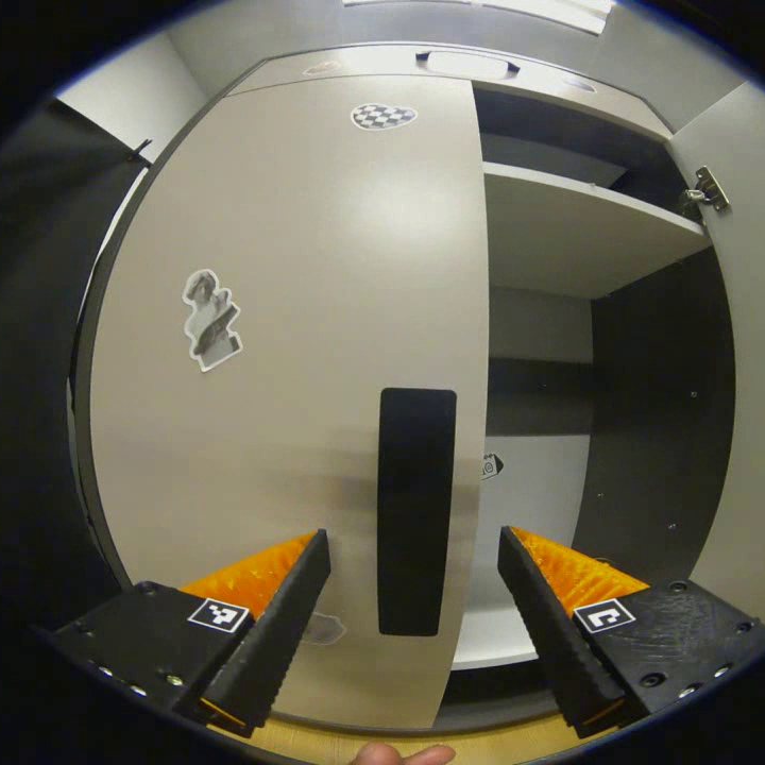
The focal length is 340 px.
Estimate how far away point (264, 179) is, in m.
0.159
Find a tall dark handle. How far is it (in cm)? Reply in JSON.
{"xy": [417, 509], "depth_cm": 12.8}
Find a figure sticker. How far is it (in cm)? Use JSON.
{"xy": [213, 319], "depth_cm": 15.3}
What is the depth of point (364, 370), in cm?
16.0
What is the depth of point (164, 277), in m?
0.149
